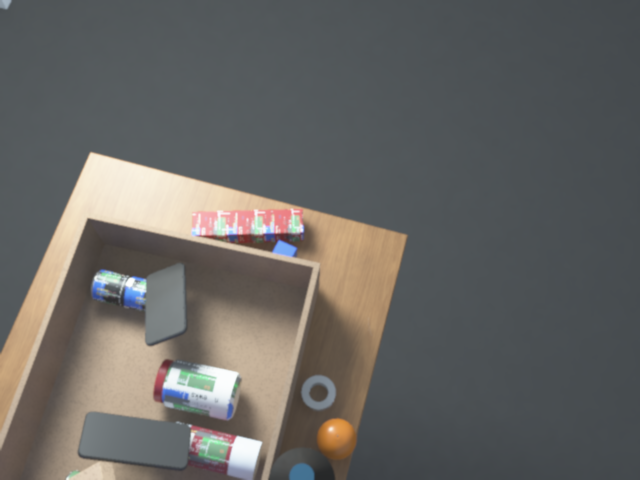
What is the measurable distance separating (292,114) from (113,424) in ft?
4.58

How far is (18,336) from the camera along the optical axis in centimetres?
132.1

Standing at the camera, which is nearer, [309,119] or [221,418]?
[221,418]

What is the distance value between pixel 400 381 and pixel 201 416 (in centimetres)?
90.2

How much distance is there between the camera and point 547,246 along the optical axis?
2226 mm

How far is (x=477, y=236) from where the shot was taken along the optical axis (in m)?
2.23

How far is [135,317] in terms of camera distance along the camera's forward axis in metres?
1.33

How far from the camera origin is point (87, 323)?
132.9 cm

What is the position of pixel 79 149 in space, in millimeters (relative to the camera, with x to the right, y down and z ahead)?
(-719, -271, 2320)

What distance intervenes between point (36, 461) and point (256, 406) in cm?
36.0

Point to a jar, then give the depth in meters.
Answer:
(197, 388), 1.213 meters

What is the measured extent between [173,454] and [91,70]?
160.0 centimetres

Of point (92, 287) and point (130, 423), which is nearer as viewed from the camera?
point (130, 423)

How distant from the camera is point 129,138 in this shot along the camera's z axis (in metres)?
2.34

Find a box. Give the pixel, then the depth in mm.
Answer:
(249,225), 1361 mm

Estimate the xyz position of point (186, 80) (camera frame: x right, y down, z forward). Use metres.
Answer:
(-0.416, -0.497, 2.418)

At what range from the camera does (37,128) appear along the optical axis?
2.34 meters

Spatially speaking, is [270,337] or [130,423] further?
[270,337]

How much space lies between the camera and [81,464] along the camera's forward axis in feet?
4.07
